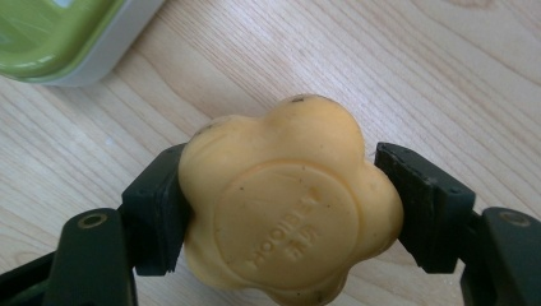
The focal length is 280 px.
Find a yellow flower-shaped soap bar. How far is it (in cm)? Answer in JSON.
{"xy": [297, 205], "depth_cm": 6.2}
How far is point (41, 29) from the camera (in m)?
0.083
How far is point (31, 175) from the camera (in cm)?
12.6
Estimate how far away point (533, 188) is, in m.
0.121
